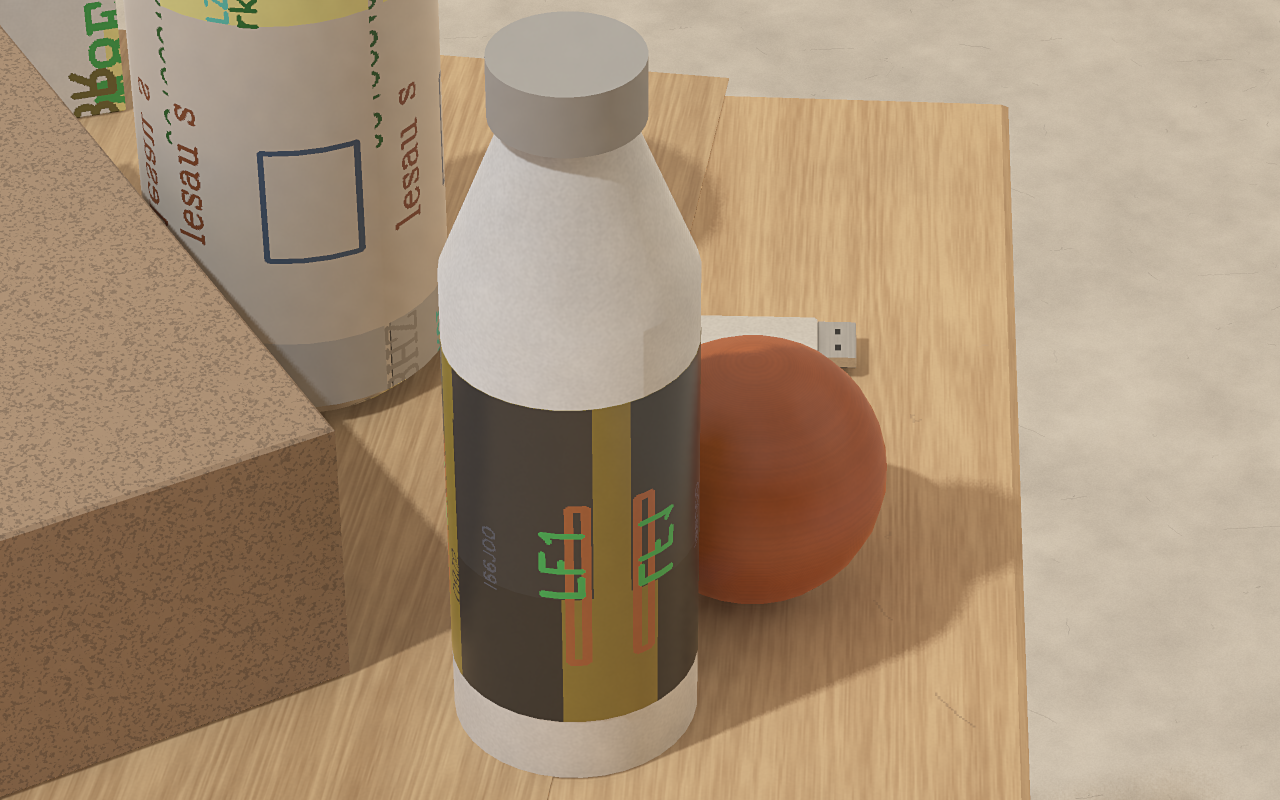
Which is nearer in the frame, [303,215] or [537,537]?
[537,537]

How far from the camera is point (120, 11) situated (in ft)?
7.734

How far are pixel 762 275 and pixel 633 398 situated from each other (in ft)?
0.657

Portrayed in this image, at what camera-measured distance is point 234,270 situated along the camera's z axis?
0.839 metres

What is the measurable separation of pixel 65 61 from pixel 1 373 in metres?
0.202

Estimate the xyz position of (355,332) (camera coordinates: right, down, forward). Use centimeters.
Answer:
(-6.3, -1.5, 85.1)

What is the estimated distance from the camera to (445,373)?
2.396 feet

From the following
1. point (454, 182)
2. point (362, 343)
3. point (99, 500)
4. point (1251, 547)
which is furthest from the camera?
point (1251, 547)

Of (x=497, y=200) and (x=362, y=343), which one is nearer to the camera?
(x=497, y=200)

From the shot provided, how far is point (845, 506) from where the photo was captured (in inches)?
30.91

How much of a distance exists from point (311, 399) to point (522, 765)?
0.125 metres

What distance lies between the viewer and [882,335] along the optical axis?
0.892m

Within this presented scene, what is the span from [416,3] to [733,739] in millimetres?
172

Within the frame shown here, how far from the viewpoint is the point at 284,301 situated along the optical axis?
0.841 metres

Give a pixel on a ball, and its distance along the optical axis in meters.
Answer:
[782,469], 0.777 meters

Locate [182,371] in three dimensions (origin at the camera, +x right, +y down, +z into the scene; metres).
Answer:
(-0.092, -0.006, 0.771)

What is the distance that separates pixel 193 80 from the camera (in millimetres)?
812

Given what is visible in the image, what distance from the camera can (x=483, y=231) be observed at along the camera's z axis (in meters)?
0.707
